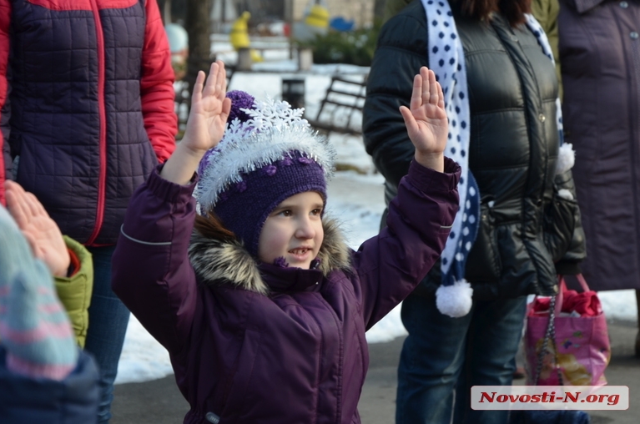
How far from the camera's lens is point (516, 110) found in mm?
3155

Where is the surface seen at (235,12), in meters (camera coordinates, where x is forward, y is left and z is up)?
(43.96, 3.81, 9.03)

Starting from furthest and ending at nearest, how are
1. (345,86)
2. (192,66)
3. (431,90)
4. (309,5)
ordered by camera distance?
1. (309,5)
2. (345,86)
3. (192,66)
4. (431,90)

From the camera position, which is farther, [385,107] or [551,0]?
[551,0]

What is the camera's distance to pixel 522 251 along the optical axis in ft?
10.5

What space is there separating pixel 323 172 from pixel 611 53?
211cm

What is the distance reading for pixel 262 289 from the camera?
2336mm

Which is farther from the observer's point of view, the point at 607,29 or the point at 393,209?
the point at 607,29

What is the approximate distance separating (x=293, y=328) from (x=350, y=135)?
35.5 ft

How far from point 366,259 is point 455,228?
0.62m

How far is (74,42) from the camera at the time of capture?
9.53 ft

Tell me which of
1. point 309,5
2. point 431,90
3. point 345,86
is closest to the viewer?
point 431,90

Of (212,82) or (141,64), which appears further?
(141,64)

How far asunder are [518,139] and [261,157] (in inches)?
42.9

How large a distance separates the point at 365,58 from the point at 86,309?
18.0m

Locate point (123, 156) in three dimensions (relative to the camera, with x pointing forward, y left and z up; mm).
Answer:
(3031, 611, 173)

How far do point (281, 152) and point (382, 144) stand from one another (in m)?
0.83

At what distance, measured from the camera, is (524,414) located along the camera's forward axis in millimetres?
3251

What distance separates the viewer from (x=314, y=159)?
248cm

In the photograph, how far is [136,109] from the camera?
3.12 meters

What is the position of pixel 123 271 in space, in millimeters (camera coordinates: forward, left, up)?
(2095, 422, -128)

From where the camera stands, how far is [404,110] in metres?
2.45

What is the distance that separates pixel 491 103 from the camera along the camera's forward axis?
3.12 m
